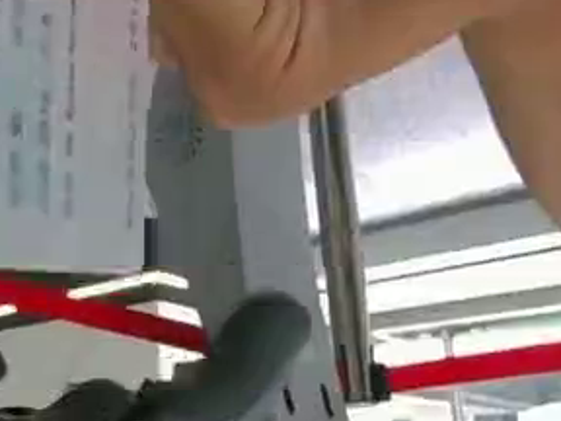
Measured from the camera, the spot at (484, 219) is 357.9 centimetres away.
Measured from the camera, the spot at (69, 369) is 353.1 centimetres away.
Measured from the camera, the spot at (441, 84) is 246.8 centimetres away.
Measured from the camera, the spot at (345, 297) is 161.6 centimetres away.
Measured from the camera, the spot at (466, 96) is 256.2 centimetres away.
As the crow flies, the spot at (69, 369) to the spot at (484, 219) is 180.3 centimetres.
